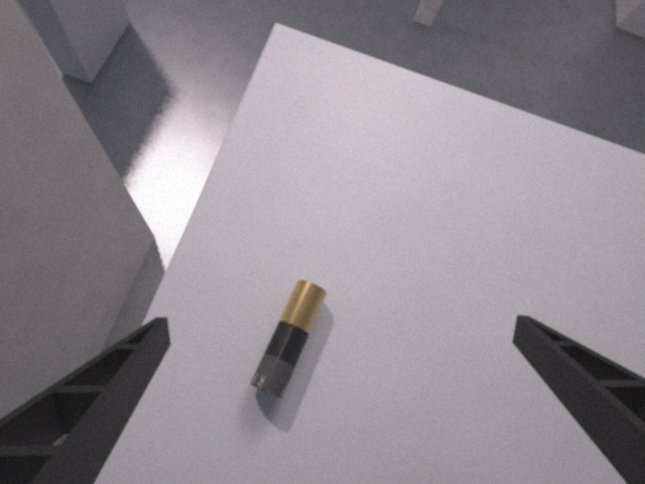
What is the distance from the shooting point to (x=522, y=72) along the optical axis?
153.6 centimetres

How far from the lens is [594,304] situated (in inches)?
12.25

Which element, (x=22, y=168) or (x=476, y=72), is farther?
(x=476, y=72)

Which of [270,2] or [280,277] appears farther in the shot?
[270,2]

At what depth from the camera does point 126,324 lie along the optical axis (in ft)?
3.26

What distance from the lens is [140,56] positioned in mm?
1263

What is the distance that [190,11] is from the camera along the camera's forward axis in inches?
53.47

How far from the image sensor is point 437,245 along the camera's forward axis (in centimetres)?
30.5

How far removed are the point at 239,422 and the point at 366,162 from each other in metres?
0.20

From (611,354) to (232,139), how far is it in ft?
1.06

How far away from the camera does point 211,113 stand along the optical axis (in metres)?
1.24

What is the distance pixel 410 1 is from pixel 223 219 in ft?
5.32

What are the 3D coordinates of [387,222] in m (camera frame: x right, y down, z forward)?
(0.049, -0.015, 0.304)

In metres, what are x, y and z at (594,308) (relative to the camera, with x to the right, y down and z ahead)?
(0.208, 0.051, 0.310)

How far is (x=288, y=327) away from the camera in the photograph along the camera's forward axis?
245mm

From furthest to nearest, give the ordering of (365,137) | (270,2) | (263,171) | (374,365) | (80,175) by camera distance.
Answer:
(270,2), (80,175), (365,137), (263,171), (374,365)

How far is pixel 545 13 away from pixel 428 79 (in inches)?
68.96
